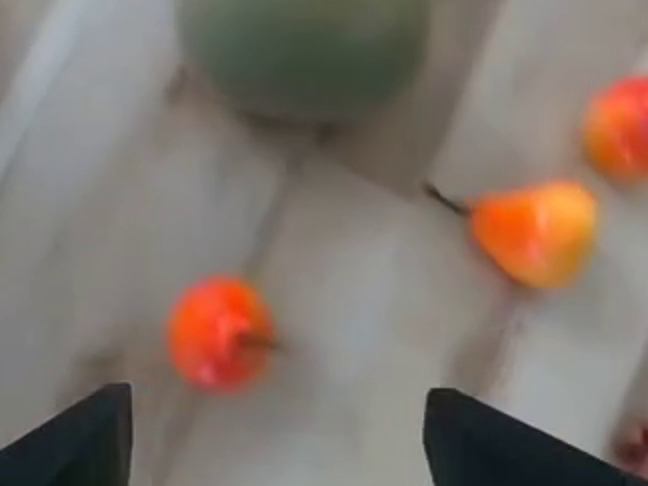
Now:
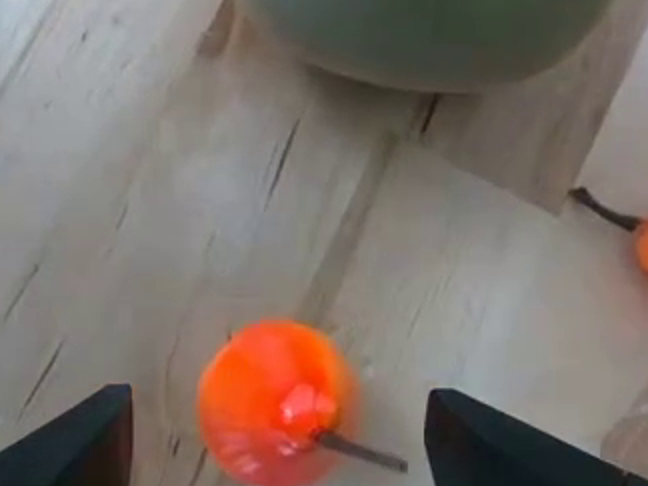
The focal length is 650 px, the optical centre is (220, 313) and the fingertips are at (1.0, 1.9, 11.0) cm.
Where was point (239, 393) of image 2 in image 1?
[194, 322]
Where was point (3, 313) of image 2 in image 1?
[33, 277]
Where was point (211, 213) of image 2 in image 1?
[176, 209]
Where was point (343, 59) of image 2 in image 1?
[256, 105]
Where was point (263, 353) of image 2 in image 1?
[210, 296]
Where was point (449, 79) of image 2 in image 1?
[328, 109]
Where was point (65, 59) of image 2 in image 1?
[72, 105]
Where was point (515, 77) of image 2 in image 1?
[372, 107]
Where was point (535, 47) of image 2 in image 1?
[381, 85]
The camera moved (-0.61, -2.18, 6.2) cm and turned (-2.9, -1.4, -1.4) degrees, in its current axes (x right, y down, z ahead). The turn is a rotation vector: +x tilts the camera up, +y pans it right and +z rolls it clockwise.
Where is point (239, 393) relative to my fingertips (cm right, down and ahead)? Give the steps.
Same point in image 1: (194, 322)
Lens distortion: small
Without the rotation = (194, 322) rotated by (2.9, 1.4, 1.4) degrees = (210, 289)
Disparity in y = 289 - 393 = -104 px
Pixels from centre = 289 - 313 = -24 px
Depth = (focal length * move down - pixels from centre * move ahead) / disparity = (650 * (-2.18) - (-24) * 6.2) / (-104) = (-1417 - (-148.8)) / (-104) = -1268.2 / (-104) = 12.2 cm
Right of the camera = (x - centre x) * depth / focal length = (239 - 220) * 12.2 / 650 = 0.4 cm
Down from the camera = (y - centre y) * depth / focal length = (393 - 313) * 12.2 / 650 = 1.5 cm
From the fingertips = (right, down, depth) - fingertips = (0.4, 1.5, 12.2) - (1.0, 1.9, 11.0) = (-0.6, -0.4, 1.2) cm
Would closing now pinch that exact spot? maybe
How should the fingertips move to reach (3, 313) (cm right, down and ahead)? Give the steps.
Same point in image 1: (33, 277)
Lens distortion: small
Without the rotation = (33, 277) rotated by (2.9, 1.4, 1.4) degrees = (51, 240)
Disparity in y = 240 - 313 = -73 px
Pixels from centre = 240 - 313 = -73 px
Depth = (focal length * move down - pixels from centre * move ahead) / disparity = (650 * (-2.18) - (-73) * 6.2) / (-73) = (-1417 - (-452.6)) / (-73) = -964.4 / (-73) = 13.2 cm
Right of the camera = (x - centre x) * depth / focal length = (3 - 220) * 13.2 / 650 = -4.4 cm
Down from the camera = (y - centre y) * depth / focal length = (313 - 313) * 13.2 / 650 = 0.0 cm
From the fingertips = (right, down, depth) - fingertips = (-4.4, 0.0, 13.2) - (1.0, 1.9, 11.0) = (-5.4, -1.9, 2.2) cm
Would closing now pinch that exact spot? no
